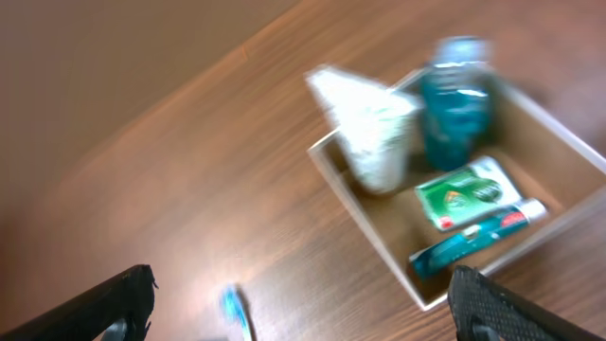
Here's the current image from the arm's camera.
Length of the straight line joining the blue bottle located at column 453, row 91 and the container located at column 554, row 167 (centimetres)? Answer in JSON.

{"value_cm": 14.1}

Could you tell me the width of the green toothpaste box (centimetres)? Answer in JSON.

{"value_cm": 5.6}

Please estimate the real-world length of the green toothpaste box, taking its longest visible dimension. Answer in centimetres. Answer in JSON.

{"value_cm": 9.2}

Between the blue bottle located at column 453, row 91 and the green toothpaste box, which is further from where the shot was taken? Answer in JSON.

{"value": "green toothpaste box"}

